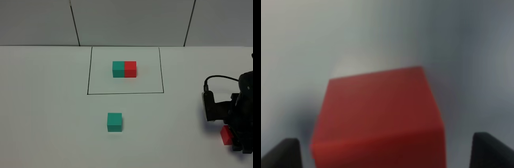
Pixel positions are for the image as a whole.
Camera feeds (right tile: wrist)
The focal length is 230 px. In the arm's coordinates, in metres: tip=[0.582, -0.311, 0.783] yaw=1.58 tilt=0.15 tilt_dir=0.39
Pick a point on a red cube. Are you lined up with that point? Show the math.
Red cube: at (378, 119)
Where the gripper would land: (380, 127)
Error right in the image ≈ -0.005 m
Error up in the image ≈ 0.033 m
Image right, in the arm's axes = (cos(yaw), sin(yaw)) = (cos(1.58), sin(1.58)) = (-0.009, 1.000)
Image up, in the arm's axes = (-sin(yaw), cos(yaw)) = (-1.000, -0.009)
Move = error right × image right + error up × image up = -0.005 × (-0.009, 1.000) + 0.033 × (-1.000, -0.009) = (-0.033, -0.005) m
Target = tip + move = (0.582, -0.311) + (-0.033, -0.005) = (0.549, -0.316) m
Distance to move = √((-0.033)² + (-0.005)²) = 0.033 m
Lined up (within 0.02 m)? 0.033 ≥ 0.02, so no
